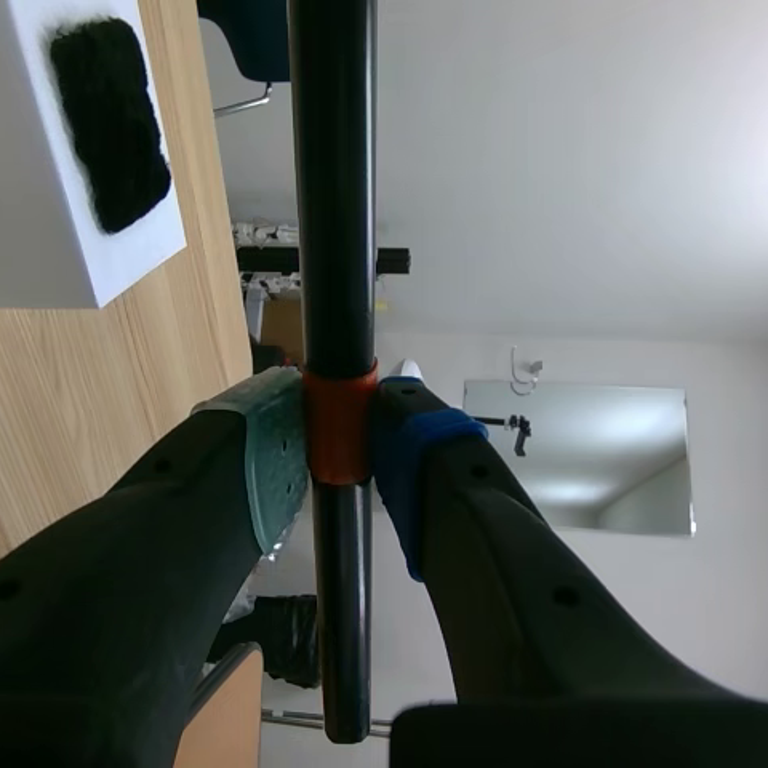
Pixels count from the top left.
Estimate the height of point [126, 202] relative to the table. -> It's 3.6 inches up.
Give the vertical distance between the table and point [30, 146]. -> Its height is 2.7 inches.
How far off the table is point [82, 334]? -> Its height is 0.0 inches.
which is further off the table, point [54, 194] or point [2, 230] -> It's point [54, 194].
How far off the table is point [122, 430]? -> Its height is 0.0 inches.
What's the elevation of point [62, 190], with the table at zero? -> It's 3.1 inches up.
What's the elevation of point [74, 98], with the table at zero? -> It's 3.3 inches up.
